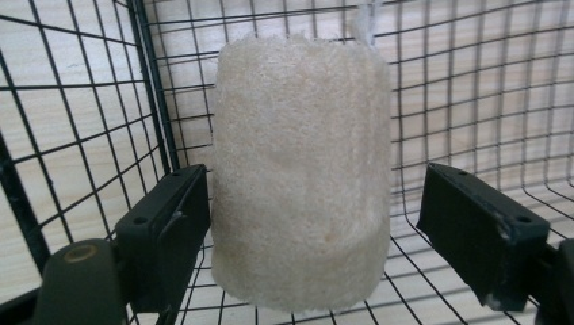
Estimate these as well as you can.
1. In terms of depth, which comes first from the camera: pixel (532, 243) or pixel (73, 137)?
pixel (532, 243)
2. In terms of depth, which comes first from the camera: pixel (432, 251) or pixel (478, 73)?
pixel (478, 73)
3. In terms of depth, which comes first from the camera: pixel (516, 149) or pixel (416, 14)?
pixel (416, 14)
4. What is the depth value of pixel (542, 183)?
16.0 cm
